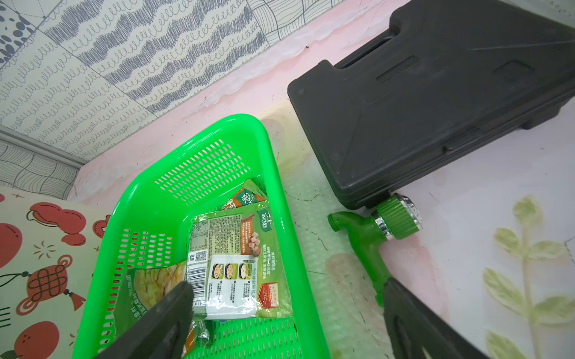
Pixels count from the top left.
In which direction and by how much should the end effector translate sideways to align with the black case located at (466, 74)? 16.6 centimetres to the right, roughly.
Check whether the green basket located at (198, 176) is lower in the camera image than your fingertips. No.
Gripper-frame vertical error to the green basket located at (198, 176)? The up/down move of the end effector in its own frame that lines it up with the green basket located at (198, 176) is 5.3 centimetres down.
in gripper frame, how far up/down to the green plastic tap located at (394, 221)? For the arm to point straight at the green plastic tap located at (394, 221), its up/down shift in the gripper's frame is 3.2 centimetres down.
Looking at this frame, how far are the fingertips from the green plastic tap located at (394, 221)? 13.9 centimetres away.
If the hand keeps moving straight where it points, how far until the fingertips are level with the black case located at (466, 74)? 14.3 centimetres ahead.
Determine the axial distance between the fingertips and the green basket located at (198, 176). The green basket located at (198, 176) is 21.7 centimetres ahead.
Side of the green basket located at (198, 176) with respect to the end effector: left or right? It's left for the green basket located at (198, 176).
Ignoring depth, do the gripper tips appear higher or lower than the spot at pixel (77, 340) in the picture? The gripper tips are higher in the picture.
